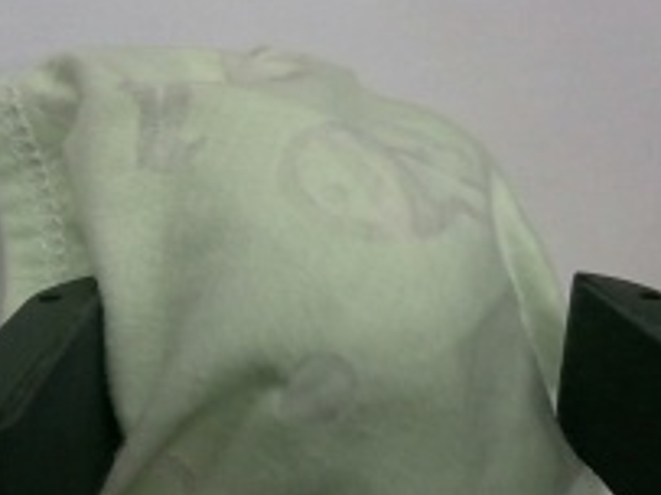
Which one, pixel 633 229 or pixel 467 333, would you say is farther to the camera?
pixel 633 229

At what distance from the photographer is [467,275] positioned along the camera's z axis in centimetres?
8.8

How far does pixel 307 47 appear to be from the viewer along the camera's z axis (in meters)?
0.19

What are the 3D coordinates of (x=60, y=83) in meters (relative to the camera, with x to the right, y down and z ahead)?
(-0.040, -0.024, 0.104)

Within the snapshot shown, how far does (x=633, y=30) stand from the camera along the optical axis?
0.856 feet

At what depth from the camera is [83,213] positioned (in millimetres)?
91

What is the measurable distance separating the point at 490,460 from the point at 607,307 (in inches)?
0.95

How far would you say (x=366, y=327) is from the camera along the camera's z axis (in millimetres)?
79

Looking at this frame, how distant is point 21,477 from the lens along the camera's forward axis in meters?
0.06

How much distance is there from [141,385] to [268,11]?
0.433ft

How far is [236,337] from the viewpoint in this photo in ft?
0.25

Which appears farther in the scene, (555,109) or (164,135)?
(555,109)

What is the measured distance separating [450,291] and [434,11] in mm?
154

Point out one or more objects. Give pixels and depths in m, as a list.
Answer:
- cloth [314,353]: 0.076 m

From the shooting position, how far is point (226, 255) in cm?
8.0

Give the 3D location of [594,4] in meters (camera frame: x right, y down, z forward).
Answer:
(0.092, -0.085, 0.257)

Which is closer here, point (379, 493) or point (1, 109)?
point (379, 493)

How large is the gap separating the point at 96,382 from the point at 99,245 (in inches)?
0.68
